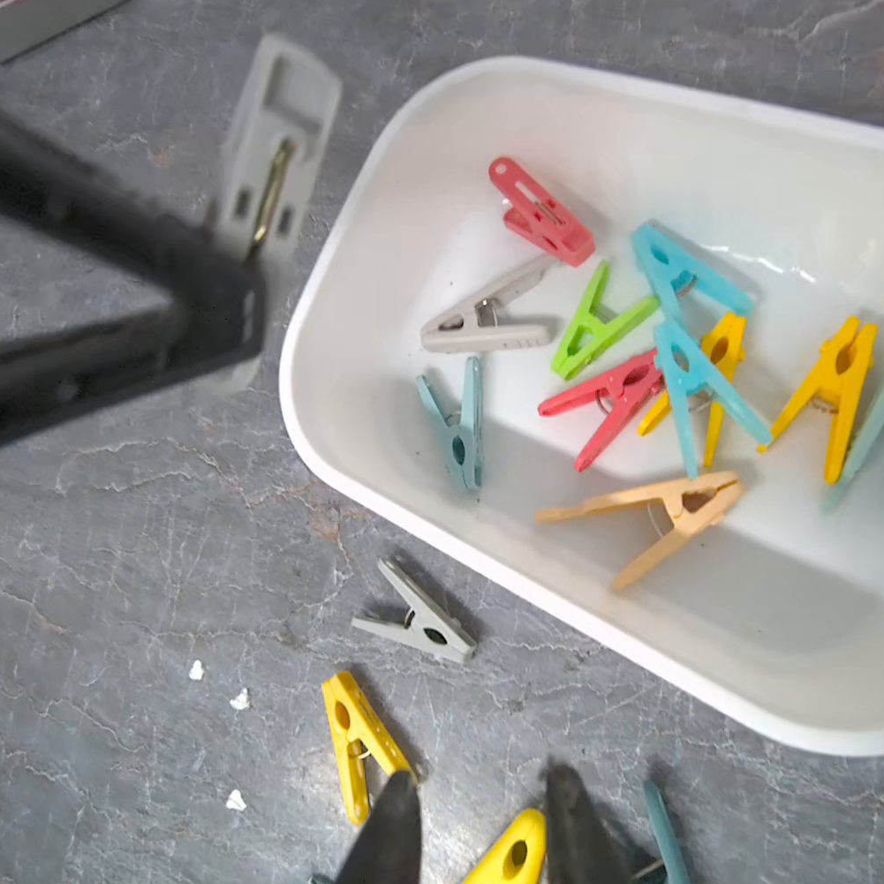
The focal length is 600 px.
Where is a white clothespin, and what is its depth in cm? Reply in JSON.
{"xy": [425, 630], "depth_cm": 25.1}
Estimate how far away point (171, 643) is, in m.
0.303
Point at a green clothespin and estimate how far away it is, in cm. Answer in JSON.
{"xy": [590, 336], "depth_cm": 25.7}
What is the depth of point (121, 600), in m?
0.318
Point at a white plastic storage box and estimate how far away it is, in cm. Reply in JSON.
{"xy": [849, 627], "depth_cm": 20.9}
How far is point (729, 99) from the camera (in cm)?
19.3
